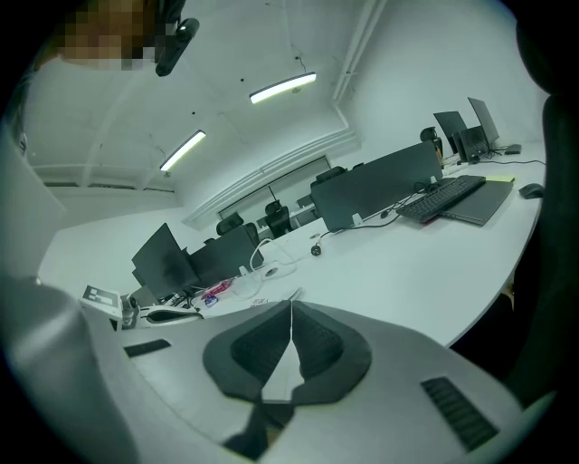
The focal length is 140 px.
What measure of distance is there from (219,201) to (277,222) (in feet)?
7.133

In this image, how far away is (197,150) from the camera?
2.801 meters

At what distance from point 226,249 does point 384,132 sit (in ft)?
10.918

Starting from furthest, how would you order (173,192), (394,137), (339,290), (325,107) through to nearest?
(173,192) > (325,107) > (394,137) > (339,290)

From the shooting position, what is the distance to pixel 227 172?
130.84 inches

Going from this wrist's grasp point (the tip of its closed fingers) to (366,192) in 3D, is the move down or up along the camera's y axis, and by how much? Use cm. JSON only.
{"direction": "up", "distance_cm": 24.4}

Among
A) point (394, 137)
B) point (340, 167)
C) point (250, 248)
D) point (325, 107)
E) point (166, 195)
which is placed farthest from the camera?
point (166, 195)

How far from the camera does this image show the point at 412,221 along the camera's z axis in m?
0.400

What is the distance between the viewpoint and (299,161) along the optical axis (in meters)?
3.416

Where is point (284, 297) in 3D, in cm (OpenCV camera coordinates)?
(-2.1, 18.8, 37.2)

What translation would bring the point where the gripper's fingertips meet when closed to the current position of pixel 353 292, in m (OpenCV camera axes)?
(0.146, 0.082, 0.173)

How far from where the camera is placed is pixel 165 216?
288.9 centimetres

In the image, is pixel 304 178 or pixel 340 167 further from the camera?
pixel 304 178

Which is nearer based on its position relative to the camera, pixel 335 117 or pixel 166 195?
pixel 335 117

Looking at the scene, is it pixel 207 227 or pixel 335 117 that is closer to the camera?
pixel 335 117

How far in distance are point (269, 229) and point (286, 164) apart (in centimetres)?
173.4

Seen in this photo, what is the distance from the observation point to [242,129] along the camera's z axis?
2.922m

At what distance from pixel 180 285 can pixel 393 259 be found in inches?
40.16

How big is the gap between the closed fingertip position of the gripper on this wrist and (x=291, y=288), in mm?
328

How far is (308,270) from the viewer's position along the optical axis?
47.2 cm

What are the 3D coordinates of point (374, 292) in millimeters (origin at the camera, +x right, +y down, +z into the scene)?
(173, 125, 247)

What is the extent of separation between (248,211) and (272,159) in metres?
1.759

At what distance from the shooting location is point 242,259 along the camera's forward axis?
28.07 inches

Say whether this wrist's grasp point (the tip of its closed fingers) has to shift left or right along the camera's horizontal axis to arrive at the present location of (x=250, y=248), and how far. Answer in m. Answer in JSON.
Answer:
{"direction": "left", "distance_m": 0.210}

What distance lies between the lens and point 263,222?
371.9 cm

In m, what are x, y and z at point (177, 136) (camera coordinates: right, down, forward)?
(-2.438, -2.055, 2.057)

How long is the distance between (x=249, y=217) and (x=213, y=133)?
98.22 inches
